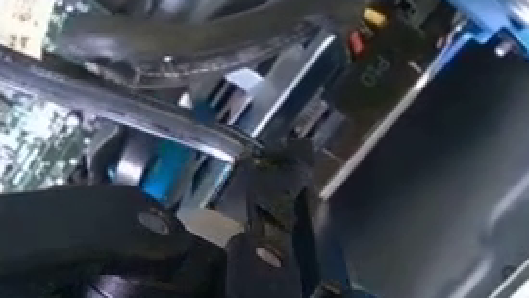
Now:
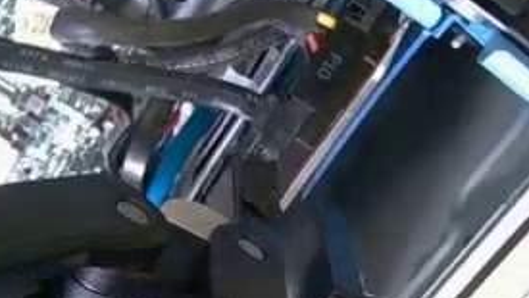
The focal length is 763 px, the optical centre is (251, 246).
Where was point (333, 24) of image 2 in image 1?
[382, 22]
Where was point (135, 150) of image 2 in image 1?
[133, 152]
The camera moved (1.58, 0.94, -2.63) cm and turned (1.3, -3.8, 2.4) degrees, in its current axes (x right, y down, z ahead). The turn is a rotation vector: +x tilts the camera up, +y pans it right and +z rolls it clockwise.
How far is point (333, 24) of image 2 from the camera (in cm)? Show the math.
In image 1: (382, 22)
Lens distortion: small
Without the rotation = (382, 22) rotated by (-1.3, 3.8, -2.4) degrees = (424, 31)
Shift in x = 424 - 333 = 91 px
Pixels from centre = 424 - 251 = 173 px
Depth = (focal length · move right - pixels from centre · move ahead) / shift = (763 · 1.58 - 173 · (-2.63)) / 91 = (1205.54 - (-454.99)) / 91 = 1660.53 / 91 = 18.2 cm
